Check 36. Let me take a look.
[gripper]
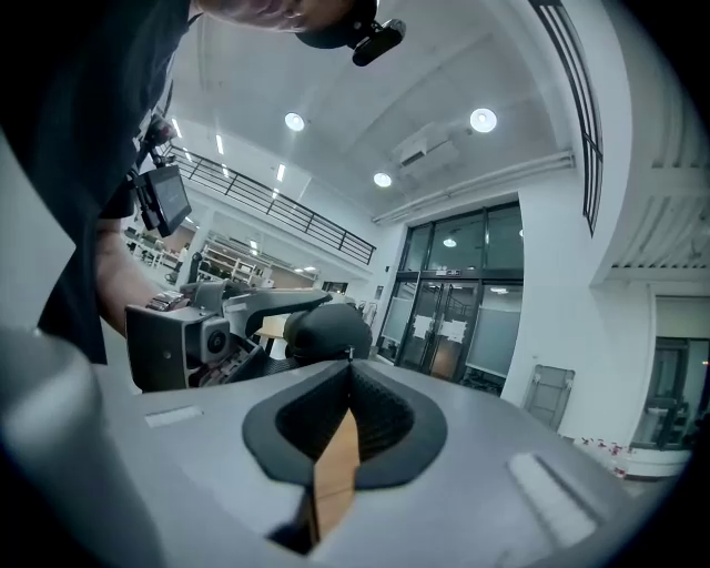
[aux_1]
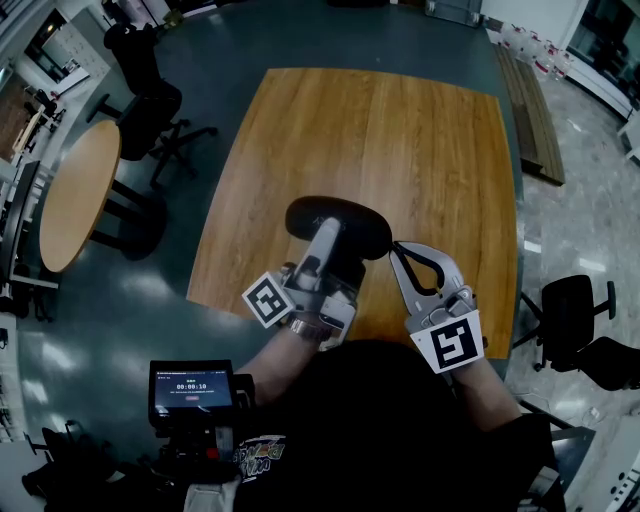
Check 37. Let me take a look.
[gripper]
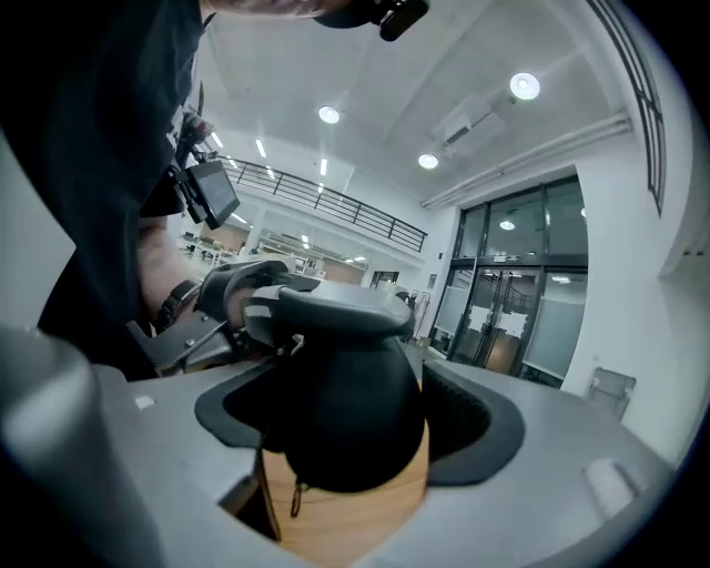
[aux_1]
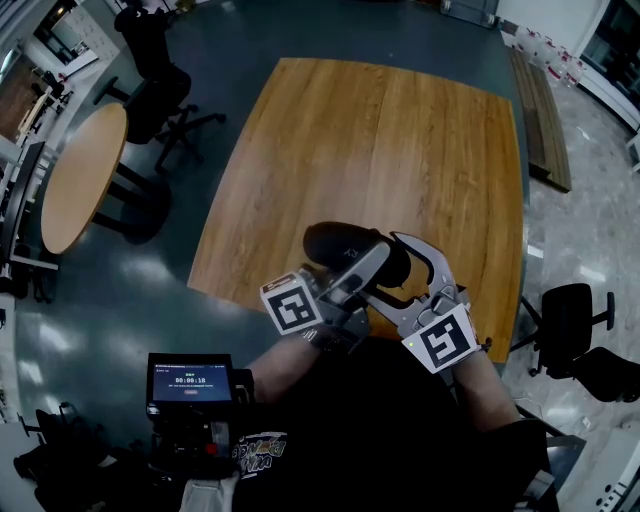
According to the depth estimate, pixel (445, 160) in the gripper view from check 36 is 3.33 m from the camera.
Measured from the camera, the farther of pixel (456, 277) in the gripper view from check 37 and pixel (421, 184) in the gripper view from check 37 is pixel (421, 184) in the gripper view from check 37.
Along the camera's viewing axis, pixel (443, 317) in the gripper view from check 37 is 4.18 m out.
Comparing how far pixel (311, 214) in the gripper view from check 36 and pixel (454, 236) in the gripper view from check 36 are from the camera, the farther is pixel (311, 214) in the gripper view from check 36.
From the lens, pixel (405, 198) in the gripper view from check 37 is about 5.31 m away.
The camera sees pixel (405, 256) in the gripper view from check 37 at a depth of 5.20 m.
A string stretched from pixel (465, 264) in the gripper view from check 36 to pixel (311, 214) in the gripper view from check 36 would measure 4.49 m.
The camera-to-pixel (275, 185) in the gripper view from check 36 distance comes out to 6.05 m.
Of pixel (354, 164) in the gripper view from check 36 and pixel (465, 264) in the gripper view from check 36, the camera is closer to pixel (465, 264) in the gripper view from check 36.
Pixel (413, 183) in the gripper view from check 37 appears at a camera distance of 5.10 m.
